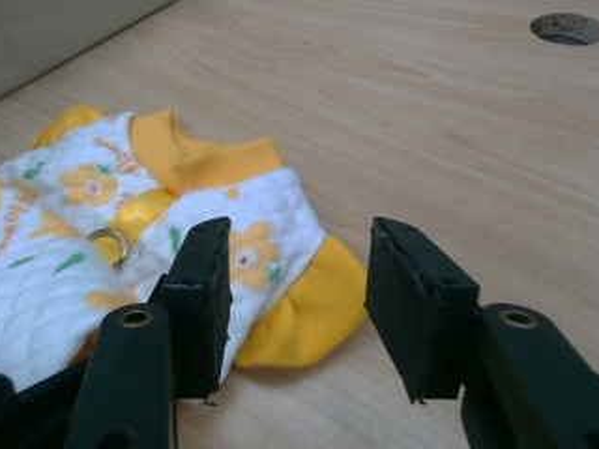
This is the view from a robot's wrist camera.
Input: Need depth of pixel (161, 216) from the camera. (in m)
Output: 0.188 meters
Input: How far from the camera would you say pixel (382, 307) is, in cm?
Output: 8.7 centimeters
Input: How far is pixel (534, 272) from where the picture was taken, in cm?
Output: 18.7 centimeters
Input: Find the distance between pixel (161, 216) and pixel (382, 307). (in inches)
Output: 5.2 inches
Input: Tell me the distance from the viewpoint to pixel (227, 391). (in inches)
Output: 6.2 inches
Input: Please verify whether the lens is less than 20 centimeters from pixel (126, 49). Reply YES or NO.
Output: NO
